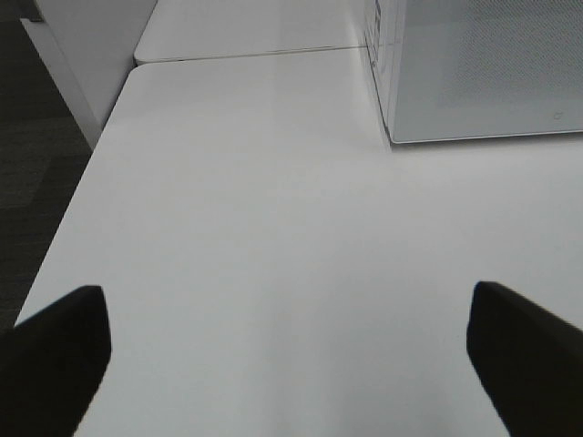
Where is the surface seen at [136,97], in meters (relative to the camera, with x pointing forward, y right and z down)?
(0.650, -0.221, -0.146)

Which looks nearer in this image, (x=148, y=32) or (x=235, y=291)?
(x=235, y=291)

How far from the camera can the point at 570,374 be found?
8.3cm

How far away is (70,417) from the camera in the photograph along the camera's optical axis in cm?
10.1

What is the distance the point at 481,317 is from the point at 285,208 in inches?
14.74

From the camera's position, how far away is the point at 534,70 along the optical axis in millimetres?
452

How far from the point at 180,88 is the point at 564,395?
2.104 ft

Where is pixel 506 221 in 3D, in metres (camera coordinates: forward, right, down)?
(0.450, 0.215, 0.023)

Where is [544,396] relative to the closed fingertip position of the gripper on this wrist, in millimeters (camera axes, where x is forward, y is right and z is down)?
(-30, 51, 8)

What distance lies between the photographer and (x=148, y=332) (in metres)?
0.398

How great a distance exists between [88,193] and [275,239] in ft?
0.766

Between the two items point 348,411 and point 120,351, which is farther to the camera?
point 120,351

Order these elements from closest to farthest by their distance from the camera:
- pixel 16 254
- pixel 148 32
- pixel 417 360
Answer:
pixel 417 360, pixel 148 32, pixel 16 254

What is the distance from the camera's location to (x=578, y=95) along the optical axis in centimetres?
47.2

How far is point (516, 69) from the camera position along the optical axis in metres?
0.452

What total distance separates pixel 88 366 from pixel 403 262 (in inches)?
13.94

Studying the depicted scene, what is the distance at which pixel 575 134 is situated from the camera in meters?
0.524

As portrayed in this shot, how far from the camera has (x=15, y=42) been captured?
2.260 metres

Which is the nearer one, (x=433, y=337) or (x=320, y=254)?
(x=433, y=337)

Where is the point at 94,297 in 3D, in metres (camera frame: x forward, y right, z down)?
(0.111, -0.048, 0.024)

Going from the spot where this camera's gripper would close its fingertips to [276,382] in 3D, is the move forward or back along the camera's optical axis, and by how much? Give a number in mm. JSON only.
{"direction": "forward", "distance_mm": 239}

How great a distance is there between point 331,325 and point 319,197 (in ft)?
0.497

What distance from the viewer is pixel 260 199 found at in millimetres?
496

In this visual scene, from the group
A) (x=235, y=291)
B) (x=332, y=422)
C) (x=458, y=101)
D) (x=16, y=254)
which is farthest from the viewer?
(x=16, y=254)

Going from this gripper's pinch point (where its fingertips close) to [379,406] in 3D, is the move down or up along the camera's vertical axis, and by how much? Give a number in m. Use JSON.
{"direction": "down", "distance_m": 0.125}

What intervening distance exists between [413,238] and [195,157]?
0.904 ft

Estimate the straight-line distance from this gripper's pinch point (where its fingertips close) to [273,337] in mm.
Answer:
279
